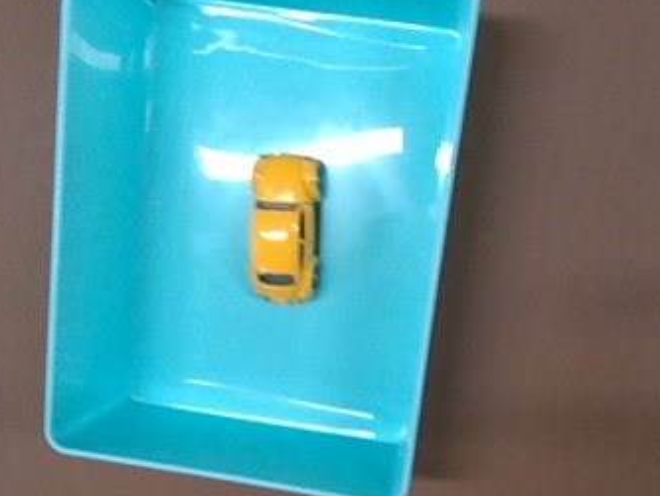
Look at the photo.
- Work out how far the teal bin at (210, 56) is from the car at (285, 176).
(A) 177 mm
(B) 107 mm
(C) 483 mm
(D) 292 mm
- B
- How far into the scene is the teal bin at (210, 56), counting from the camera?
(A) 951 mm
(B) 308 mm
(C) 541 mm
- C
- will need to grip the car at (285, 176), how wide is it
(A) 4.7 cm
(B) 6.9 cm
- A
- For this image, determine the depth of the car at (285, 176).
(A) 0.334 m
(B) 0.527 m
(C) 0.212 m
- B
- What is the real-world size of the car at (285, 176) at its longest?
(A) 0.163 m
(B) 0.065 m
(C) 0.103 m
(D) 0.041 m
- C
